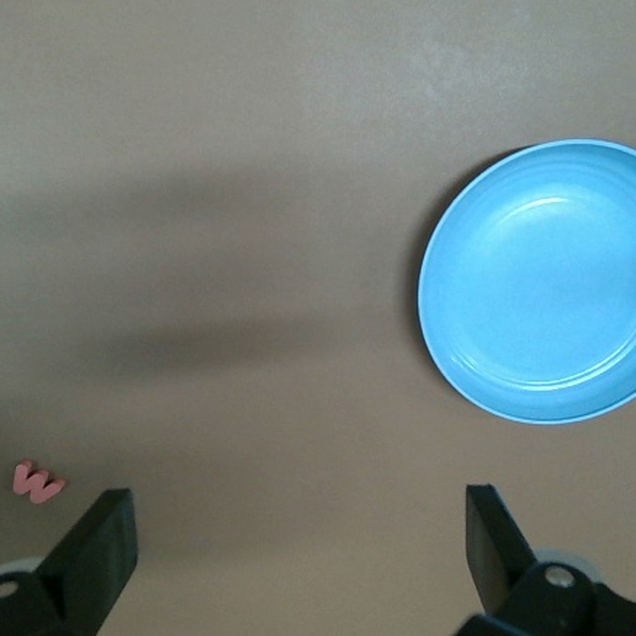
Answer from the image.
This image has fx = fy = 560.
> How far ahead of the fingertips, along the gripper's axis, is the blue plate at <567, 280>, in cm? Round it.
around 23 cm
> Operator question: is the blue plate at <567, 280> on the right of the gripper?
yes
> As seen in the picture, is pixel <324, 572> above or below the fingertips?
below
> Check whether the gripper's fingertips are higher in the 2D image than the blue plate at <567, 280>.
no
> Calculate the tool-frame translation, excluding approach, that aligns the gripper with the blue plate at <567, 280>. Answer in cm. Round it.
17 cm right, then 4 cm up
